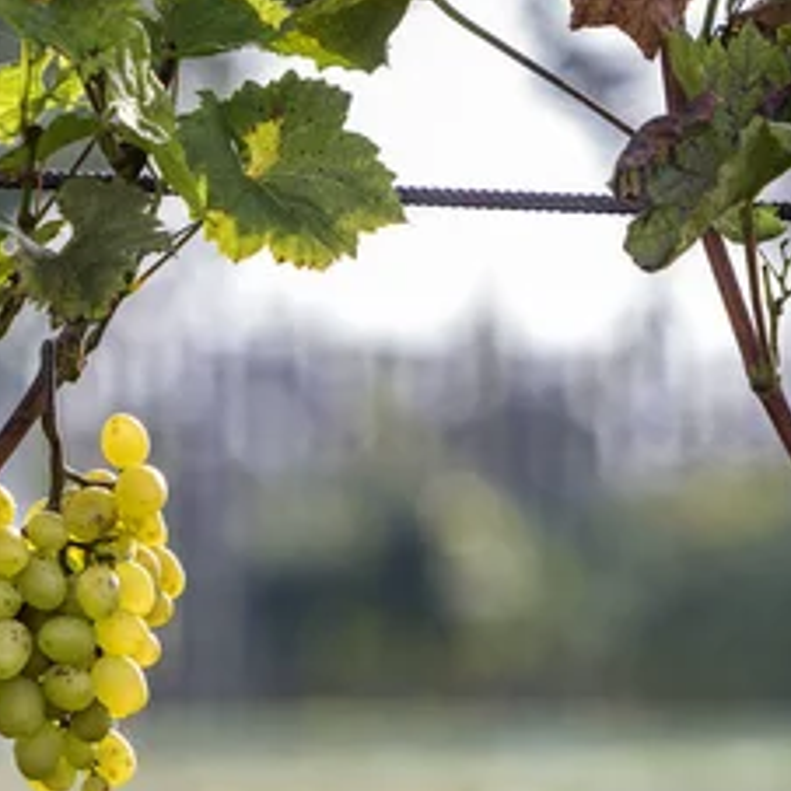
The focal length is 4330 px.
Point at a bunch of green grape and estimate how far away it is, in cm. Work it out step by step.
Location: (57, 614)
Edge pixels: (33, 785), (113, 414)
Size in pixels = √((113 − 33)² + (785 − 414)²) = 380 px
Actual size ≈ 14.6 cm
Distance = focal length × actual size ÷ size in pixels = 4330 × 14.6 ÷ 380 = 166.4 cm
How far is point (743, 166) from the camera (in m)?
1.62
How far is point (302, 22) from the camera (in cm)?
172.4
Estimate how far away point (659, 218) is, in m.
1.63
